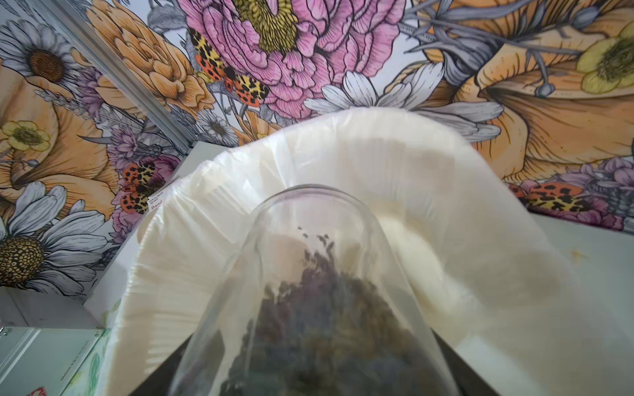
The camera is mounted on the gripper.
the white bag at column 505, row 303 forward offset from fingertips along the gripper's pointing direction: 3 cm
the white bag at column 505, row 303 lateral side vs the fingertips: right
